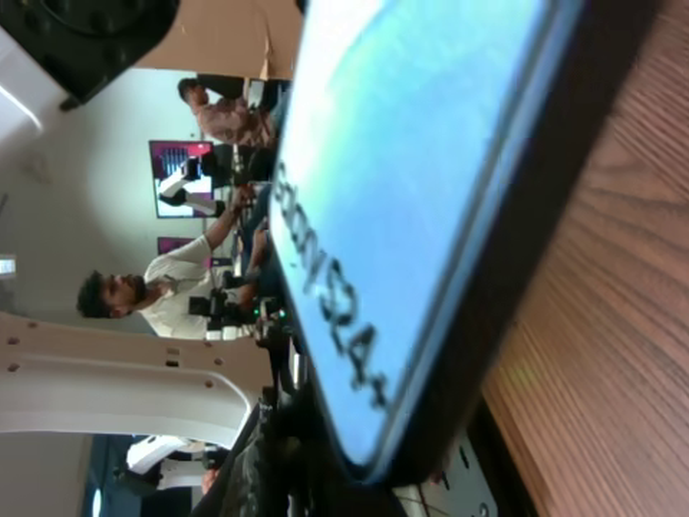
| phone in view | 1 |
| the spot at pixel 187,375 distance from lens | 11.4 inches |
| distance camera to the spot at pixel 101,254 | 137.0 inches |
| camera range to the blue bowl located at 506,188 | Blue bowl not found |
